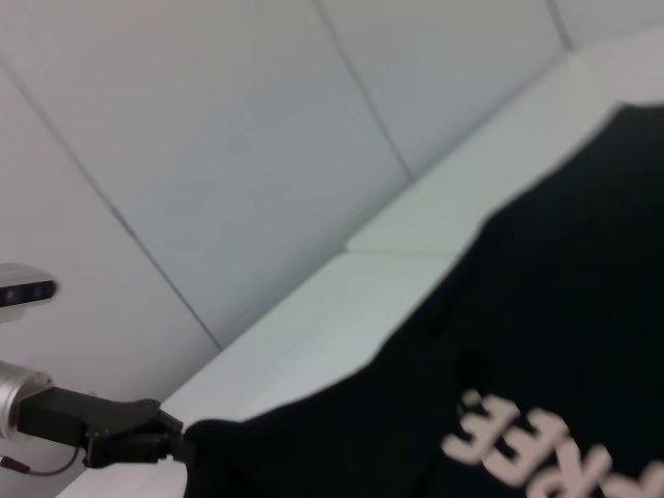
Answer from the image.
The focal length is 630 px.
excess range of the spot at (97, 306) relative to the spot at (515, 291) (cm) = 25.4
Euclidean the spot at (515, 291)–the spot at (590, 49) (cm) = 70.4
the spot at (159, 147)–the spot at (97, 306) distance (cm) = 21.7
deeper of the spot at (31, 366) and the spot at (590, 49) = spot at (590, 49)
